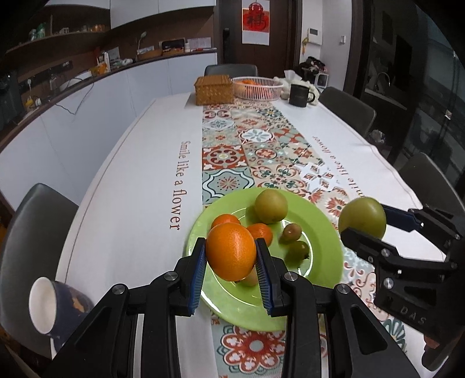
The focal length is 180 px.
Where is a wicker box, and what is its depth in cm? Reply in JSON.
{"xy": [214, 88], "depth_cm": 61.7}
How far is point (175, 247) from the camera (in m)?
0.25
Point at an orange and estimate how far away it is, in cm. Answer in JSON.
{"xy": [230, 244], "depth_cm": 10.1}
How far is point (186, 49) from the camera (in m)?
1.30
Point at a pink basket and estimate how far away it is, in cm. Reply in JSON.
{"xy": [268, 89], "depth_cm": 67.8}
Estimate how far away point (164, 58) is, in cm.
121.6
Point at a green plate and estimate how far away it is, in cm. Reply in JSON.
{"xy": [238, 303], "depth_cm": 18.4}
